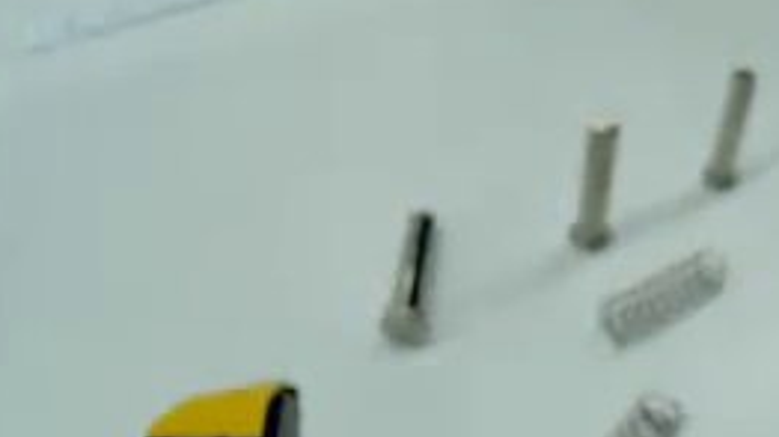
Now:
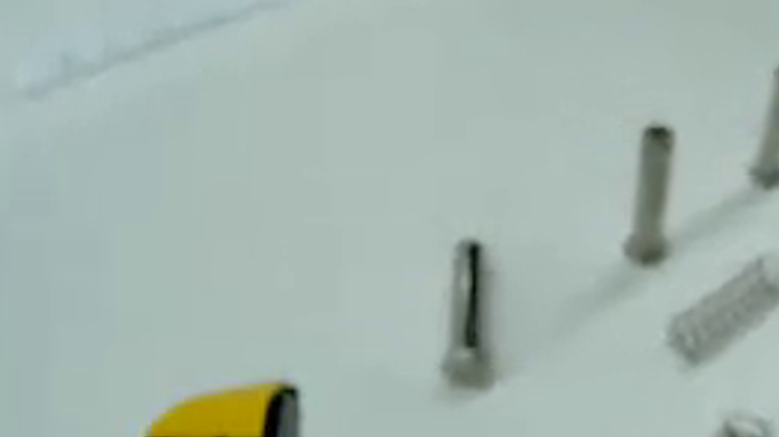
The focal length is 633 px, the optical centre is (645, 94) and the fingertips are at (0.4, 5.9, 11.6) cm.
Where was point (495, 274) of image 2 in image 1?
[444, 246]
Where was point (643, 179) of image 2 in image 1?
[589, 171]
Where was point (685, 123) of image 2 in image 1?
[646, 124]
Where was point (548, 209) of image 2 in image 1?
[502, 192]
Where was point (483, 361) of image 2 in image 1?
[421, 323]
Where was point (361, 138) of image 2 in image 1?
[337, 114]
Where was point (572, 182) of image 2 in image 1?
[529, 170]
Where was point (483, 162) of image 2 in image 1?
[448, 144]
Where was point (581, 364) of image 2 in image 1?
[512, 335]
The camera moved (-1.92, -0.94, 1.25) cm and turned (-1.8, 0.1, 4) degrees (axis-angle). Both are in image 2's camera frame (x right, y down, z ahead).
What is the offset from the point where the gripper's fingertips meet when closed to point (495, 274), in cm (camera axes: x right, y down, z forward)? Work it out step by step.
Match in image 1: (444, 246)
Lens distortion: too large to triangulate
Depth ~ 22.7 cm
Right of the camera ~ -5.7 cm
Down from the camera ~ 6.8 cm
From the fingertips = (right, down, depth) - fingertips = (-5.7, 6.8, 22.7) - (0.4, 5.9, 11.6) = (-6.1, 0.9, 11.1) cm
Between the fingers? no
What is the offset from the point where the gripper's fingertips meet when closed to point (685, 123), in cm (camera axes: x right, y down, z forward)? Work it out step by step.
Match in image 1: (646, 124)
Lens distortion: small
Without the rotation = (646, 124) rotated by (1.8, -0.1, -4) degrees = (646, 104)
Parallax in x = 646 - 685 = -39 px
Pixels from centre = 646 - 645 = 1 px
Depth = (focal length * move right - pixels from centre * move ahead) / parallax = (633 * (-1.92) - 1 * 1.25) / (-39) = (-1215.36 - 1.25) / (-39) = -1216.61 / (-39) = 31.2 cm
Right of the camera = (x - centre x) * depth / focal length = (685 - 645) * 31.2 / 633 = 2.0 cm
Down from the camera = (y - centre y) * depth / focal length = (123 - 94) * 31.2 / 633 = 1.4 cm
From the fingertips = (right, down, depth) - fingertips = (2.0, 1.4, 31.2) - (0.4, 5.9, 11.6) = (1.6, -4.5, 19.6) cm
Between the fingers? no
